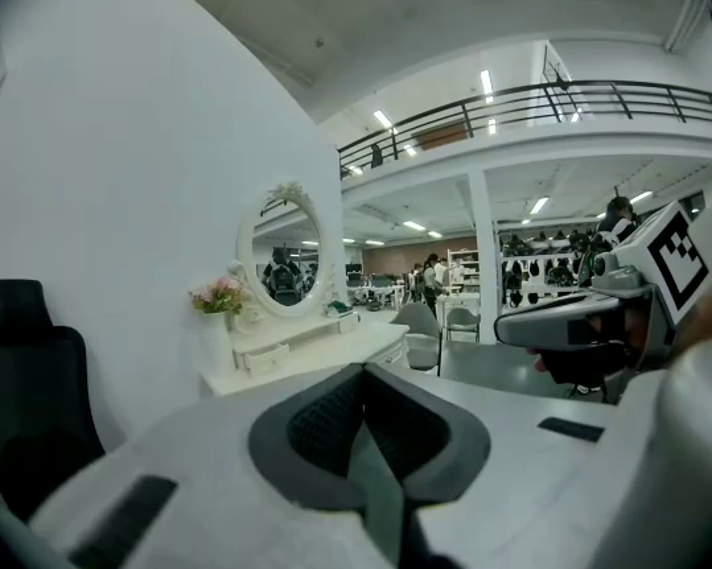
1. What's the camera's distance to the point at (447, 167)? Report lengths in m. Answer in a sentence.
Seen from the camera, the point at (447, 167) lies at a depth of 2.64 metres.
2. Estimate the distance between the camera and the point at (453, 144). Report lengths in m. Answer in a sentence.
The range from the camera to the point at (453, 144) is 2.44 metres.
3. Work out how far the point at (523, 372) is from the camera's viewpoint. Report lengths in m. Answer in a sentence.
The distance between the lens and the point at (523, 372) is 1.71 metres.
4. How far back from the lens is the point at (378, 198)? Report lengths in m. Answer in a sentence.
In this image, the depth of the point at (378, 198) is roughly 3.99 metres.
